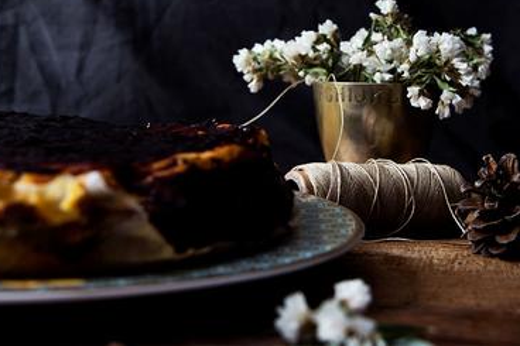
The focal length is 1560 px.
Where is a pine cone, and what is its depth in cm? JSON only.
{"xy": [505, 208], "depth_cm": 90.8}
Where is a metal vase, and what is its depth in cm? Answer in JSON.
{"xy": [369, 122], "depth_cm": 104.5}
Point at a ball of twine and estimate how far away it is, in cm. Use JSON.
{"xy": [389, 194], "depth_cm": 96.2}
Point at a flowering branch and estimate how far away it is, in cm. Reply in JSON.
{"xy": [380, 58], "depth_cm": 104.5}
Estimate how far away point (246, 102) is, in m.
1.325
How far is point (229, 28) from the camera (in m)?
1.319
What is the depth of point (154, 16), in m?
1.313
